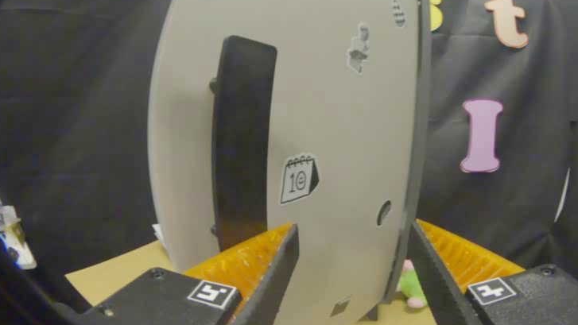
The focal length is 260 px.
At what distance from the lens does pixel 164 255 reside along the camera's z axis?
76.8 cm

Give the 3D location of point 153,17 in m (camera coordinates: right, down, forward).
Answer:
(-0.729, -0.760, 0.970)

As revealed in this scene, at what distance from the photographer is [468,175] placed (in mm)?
815

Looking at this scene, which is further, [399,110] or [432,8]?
[432,8]

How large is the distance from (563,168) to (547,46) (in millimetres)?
608

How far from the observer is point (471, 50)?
72.9 cm

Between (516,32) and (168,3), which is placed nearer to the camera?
(516,32)

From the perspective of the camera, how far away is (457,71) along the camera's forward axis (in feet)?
2.543

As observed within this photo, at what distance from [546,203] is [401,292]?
0.738 metres

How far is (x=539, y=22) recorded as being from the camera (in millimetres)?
539

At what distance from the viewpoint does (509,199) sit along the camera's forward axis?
2.431ft

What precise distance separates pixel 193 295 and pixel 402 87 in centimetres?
36.4

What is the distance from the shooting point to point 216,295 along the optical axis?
0.081 meters

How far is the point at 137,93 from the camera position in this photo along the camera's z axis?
1023 millimetres

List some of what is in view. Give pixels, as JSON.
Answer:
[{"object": "dark vertical handle", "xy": [243, 138]}, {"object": "shoe cabinet door", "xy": [306, 74]}]

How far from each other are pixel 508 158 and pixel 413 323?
2.501 ft

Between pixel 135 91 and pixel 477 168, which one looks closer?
pixel 477 168

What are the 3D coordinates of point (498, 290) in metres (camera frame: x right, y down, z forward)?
(0.070, 0.058, 0.060)
